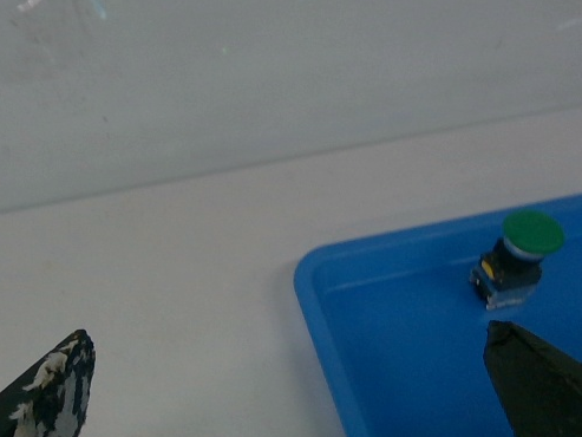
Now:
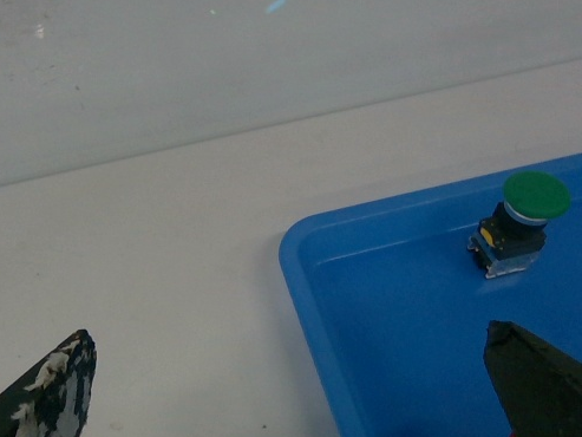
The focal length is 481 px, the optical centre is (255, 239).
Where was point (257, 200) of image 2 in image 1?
[271, 228]
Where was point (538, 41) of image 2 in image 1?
[534, 89]
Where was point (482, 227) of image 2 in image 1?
[483, 260]
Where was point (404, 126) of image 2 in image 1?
[409, 164]
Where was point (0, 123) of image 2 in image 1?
[31, 149]
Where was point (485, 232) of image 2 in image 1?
[486, 265]
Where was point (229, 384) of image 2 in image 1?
[245, 402]
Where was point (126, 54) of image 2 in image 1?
[153, 89]
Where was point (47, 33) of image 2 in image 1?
[81, 68]
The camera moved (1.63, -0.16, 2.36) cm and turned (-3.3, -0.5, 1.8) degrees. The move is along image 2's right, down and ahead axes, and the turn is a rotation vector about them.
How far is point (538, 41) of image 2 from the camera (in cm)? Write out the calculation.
Same point in image 1: (534, 89)
Lens distortion: small
Without the rotation = (534, 89) rotated by (3.3, 0.5, -1.8) degrees = (540, 48)
Disparity in y = 48 - 41 = 7 px, too small to triangulate
Depth by eye ≈ 51.7 cm
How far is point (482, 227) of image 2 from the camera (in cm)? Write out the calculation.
Same point in image 1: (483, 260)
Lens distortion: small
Without the rotation = (483, 260) rotated by (3.3, 0.5, -1.8) degrees = (488, 225)
Disparity in x = 488 - 482 = 6 px, too small to triangulate
Depth by eye ≈ 32.3 cm
